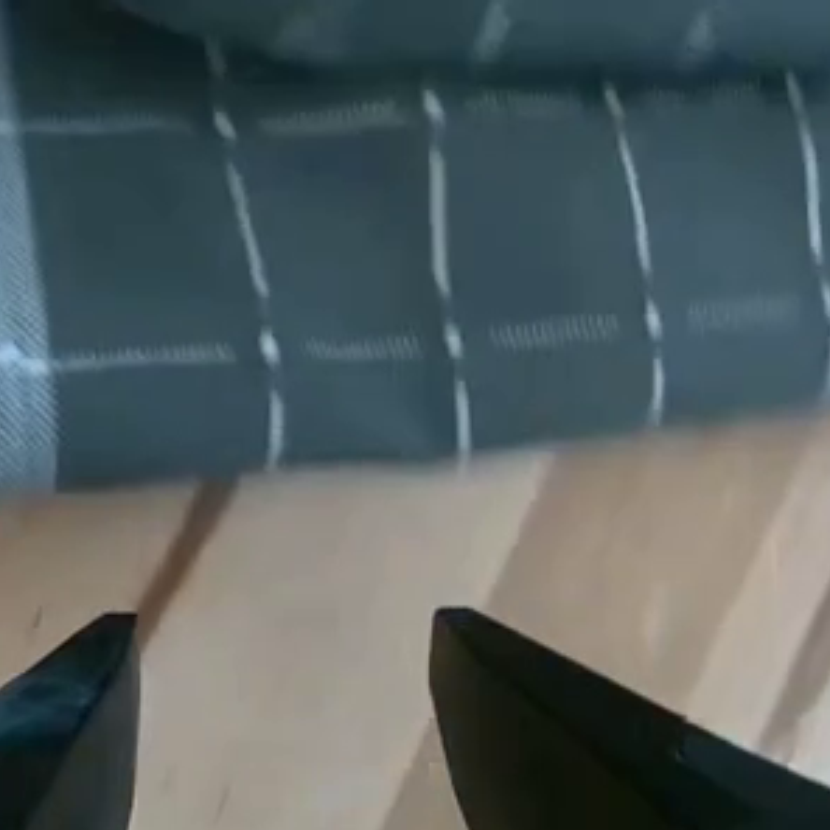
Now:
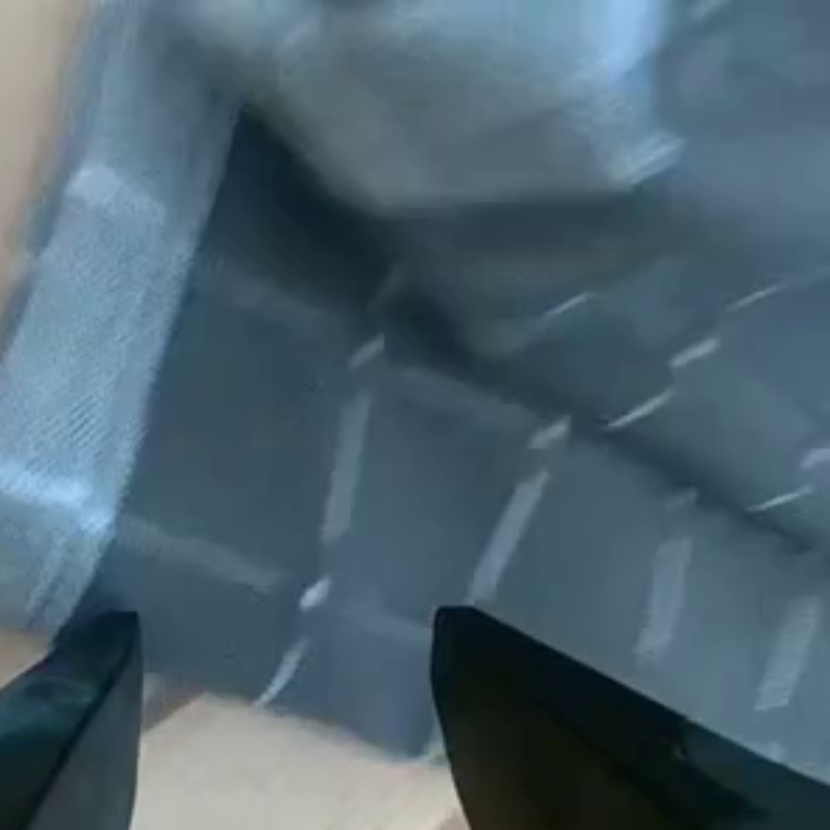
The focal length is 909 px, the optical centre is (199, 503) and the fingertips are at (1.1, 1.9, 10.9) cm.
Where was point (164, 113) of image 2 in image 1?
out of view
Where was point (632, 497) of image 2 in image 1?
[559, 125]
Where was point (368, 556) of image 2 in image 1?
[310, 294]
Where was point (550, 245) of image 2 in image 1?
out of view
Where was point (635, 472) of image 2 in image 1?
[543, 101]
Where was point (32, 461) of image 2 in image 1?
out of view
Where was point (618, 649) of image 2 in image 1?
[616, 266]
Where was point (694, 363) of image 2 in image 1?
out of view
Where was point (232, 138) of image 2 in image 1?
[5, 13]
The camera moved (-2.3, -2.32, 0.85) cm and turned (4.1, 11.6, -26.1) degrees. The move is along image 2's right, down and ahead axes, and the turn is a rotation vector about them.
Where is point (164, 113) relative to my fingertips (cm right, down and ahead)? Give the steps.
Match in image 1: out of view, so can't triangulate
Depth ≈ 10.6 cm
Right of the camera = (x - centre x) · depth / focal length = (164 - 199) · 10.6 / 909 = -0.4 cm
Down from the camera = (y - centre y) · depth / focal length = (113 - 503) · 10.6 / 909 = -4.5 cm
From the fingertips = (right, down, depth) - fingertips = (-0.4, -4.5, 10.6) - (1.1, 1.9, 10.9) = (-1.5, -6.4, -0.3) cm
Between the fingers? no
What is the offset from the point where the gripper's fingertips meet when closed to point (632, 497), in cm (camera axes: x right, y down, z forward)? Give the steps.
Match in image 1: (559, 125)
Lens distortion: small
Corrected for the turn = (559, 125) rotated by (-4.1, -11.6, 26.1) degrees = (462, 359)
Shift in x = 462 - 632 = -170 px
Pixels from centre = 462 - 199 = 263 px
Depth = (focal length · move right - pixels from centre · move ahead) / shift = (909 · (-2.3) - 263 · 0.85) / (-170) = (-2090.7 - 223.55) / (-170) = -2314.25 / (-170) = 13.6 cm
Right of the camera = (x - centre x) · depth / focal length = (632 - 199) · 13.6 / 909 = 6.5 cm
Down from the camera = (y - centre y) · depth / focal length = (497 - 503) · 13.6 / 909 = -0.1 cm
From the fingertips = (right, down, depth) - fingertips = (6.5, -0.1, 13.6) - (1.1, 1.9, 10.9) = (5.4, -2.0, 2.7) cm
Between the fingers? no
